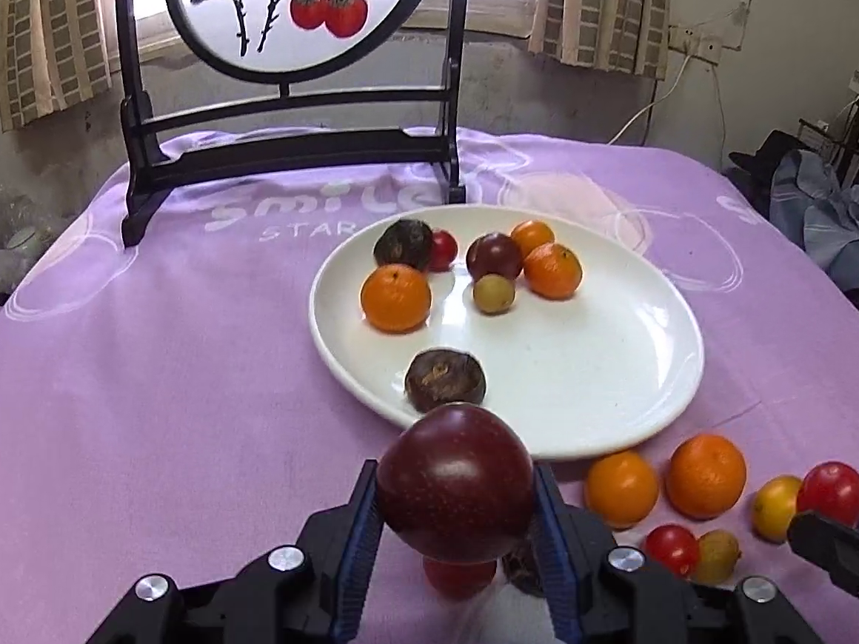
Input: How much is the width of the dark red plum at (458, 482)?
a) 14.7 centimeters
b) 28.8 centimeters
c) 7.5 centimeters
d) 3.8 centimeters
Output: d
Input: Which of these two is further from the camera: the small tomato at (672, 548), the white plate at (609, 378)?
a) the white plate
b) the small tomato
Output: a
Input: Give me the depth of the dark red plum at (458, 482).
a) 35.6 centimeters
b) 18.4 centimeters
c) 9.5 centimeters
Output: c
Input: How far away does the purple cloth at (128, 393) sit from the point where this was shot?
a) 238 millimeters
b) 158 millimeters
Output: a
